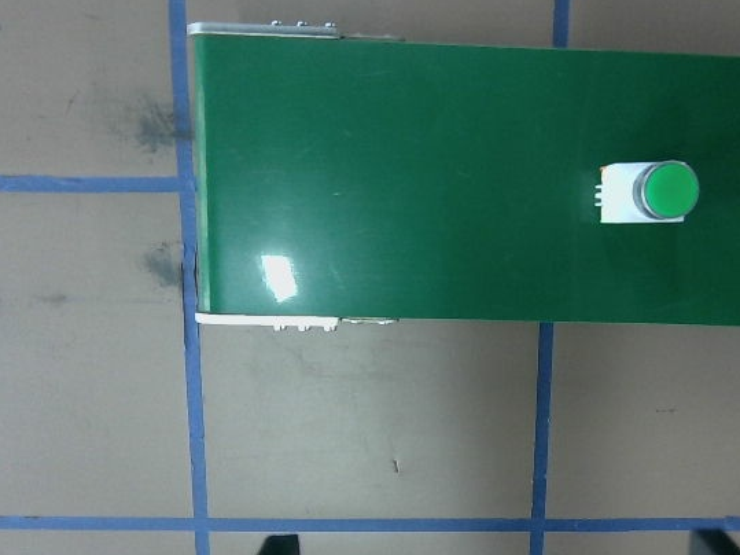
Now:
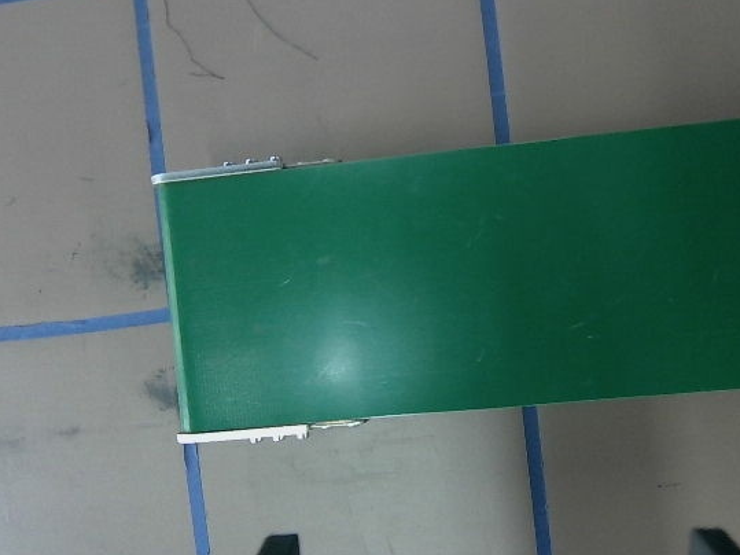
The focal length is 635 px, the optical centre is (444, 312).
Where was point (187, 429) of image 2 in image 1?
[207, 309]
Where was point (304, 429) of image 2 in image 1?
[333, 321]
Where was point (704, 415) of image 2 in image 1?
[711, 348]
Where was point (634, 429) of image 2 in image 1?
[644, 354]
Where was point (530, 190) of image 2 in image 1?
[598, 100]
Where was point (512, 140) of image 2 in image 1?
[571, 44]
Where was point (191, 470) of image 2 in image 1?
[191, 352]
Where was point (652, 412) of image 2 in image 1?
[663, 340]
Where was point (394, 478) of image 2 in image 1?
[403, 379]
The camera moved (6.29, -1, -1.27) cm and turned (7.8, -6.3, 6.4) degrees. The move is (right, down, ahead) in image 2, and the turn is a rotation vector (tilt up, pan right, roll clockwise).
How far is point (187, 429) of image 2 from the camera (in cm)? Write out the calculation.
In image 1: (207, 309)
Lens distortion: small
Without the rotation = (207, 309) rotated by (-7.8, 6.3, -6.4) degrees = (287, 417)
Shift in x = 287 - 187 = 100 px
Pixels from centre = 287 - 444 = -157 px
Depth = (focal length × move right - pixels from centre × move ahead) / shift = (635 × 6.29 - (-157) × (-1.27)) / 100 = (3994.15 - 199.39) / 100 = 3794.76 / 100 = 37.9 cm
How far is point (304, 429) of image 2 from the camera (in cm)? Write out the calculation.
In image 1: (333, 321)
Lens distortion: small
Without the rotation = (333, 321) rotated by (-7.8, 6.3, -6.4) degrees = (409, 416)
Shift in x = 409 - 304 = 105 px
Pixels from centre = 409 - 444 = -35 px
Depth = (focal length × move right - pixels from centre × move ahead) / shift = (635 × 6.29 - (-35) × (-1.27)) / 105 = (3994.15 - 44.45) / 105 = 3949.7 / 105 = 37.6 cm
